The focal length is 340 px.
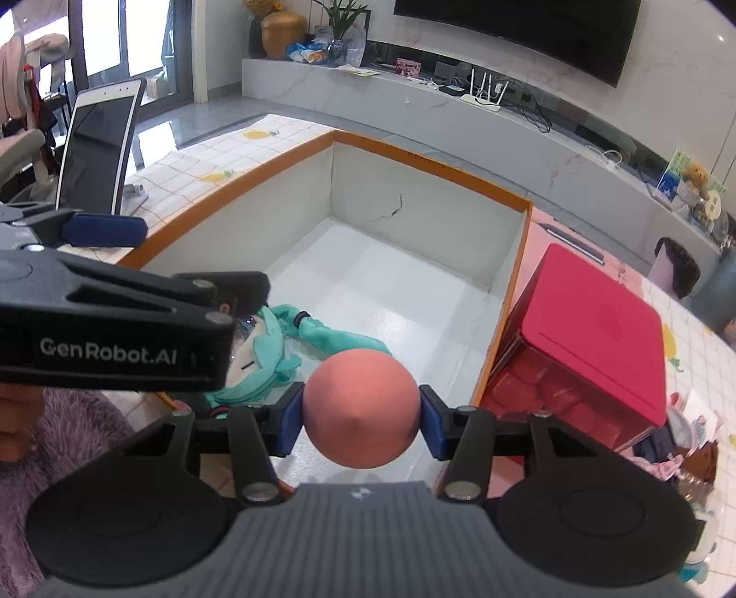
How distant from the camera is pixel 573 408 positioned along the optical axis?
0.187 m

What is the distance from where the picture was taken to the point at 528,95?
1343 mm

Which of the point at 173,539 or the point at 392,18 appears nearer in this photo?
the point at 173,539

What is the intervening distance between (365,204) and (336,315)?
132 mm

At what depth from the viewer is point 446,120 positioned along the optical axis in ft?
4.844

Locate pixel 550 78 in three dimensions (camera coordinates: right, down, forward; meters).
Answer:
(0.917, -1.138, 1.227)

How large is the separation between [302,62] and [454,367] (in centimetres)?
210.5

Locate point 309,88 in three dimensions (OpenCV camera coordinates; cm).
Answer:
(-32.6, -132.0, 173.2)

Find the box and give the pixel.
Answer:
(429, 203)

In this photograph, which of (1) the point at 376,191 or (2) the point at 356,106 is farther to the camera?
(2) the point at 356,106

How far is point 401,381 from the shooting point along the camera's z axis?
0.371 ft

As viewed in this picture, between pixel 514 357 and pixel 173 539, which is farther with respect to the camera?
pixel 514 357

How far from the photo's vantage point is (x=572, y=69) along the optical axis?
3.672ft

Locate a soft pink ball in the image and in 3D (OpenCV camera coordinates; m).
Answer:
(361, 407), at (-0.001, 0.031, 0.105)

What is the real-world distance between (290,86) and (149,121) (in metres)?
1.001

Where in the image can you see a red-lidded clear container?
(584, 345)

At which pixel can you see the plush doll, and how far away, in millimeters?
(276, 359), 230 millimeters

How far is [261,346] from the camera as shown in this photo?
23.1 centimetres

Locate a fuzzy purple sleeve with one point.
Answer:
(55,460)

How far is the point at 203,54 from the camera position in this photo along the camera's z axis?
166.8 centimetres

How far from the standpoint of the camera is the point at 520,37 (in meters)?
1.104

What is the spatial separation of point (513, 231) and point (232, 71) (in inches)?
100.39
